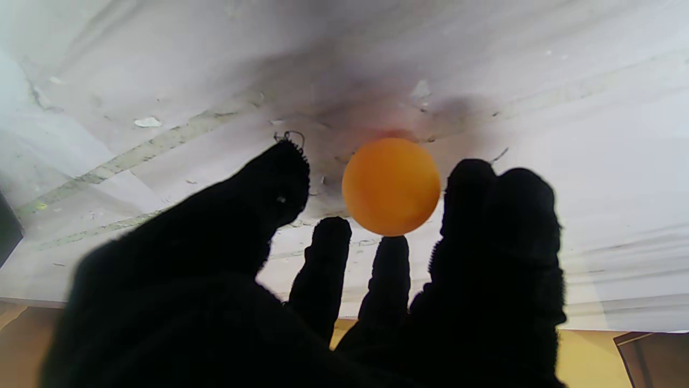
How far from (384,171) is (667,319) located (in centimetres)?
48.1

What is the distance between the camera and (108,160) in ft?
0.500

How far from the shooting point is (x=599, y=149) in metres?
0.126

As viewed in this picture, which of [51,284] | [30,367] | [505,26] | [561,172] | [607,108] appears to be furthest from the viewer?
[30,367]

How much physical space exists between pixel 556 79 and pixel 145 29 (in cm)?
13.8

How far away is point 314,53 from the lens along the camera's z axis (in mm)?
97

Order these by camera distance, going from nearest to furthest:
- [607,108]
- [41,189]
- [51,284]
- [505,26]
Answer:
[505,26], [607,108], [41,189], [51,284]

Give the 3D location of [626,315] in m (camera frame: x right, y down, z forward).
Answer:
(0.339, 0.141, 0.345)

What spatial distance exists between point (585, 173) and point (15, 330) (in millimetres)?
987

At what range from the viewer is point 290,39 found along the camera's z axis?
0.307 feet

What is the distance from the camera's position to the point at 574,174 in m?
0.140

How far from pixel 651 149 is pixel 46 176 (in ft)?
1.014

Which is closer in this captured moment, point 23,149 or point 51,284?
point 23,149

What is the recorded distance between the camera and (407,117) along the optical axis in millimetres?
118

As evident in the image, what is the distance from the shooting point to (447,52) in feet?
0.309

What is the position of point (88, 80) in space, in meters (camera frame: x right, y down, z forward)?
(-0.098, -0.044, 0.111)

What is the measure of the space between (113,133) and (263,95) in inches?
3.12

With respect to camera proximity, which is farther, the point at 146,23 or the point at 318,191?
the point at 318,191

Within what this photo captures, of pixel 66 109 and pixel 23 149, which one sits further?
pixel 23 149

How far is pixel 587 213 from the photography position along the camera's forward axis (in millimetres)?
167

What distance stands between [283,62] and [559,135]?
113 mm

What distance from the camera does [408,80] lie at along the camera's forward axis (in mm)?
104

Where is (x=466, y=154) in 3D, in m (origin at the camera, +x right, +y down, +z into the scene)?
(0.056, -0.019, 0.133)
